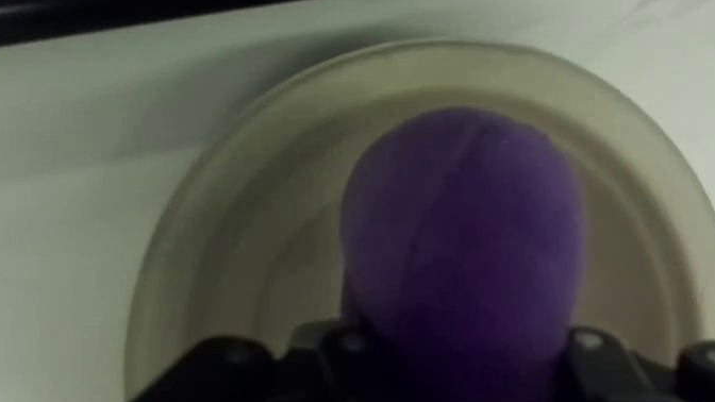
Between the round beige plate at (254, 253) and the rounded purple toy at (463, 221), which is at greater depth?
The round beige plate is the more distant one.
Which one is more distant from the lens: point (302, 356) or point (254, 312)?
The farther one is point (254, 312).
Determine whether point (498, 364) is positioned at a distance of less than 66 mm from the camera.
No
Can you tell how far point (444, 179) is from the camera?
About 132 mm.
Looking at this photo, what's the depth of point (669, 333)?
Estimated at 219 mm.
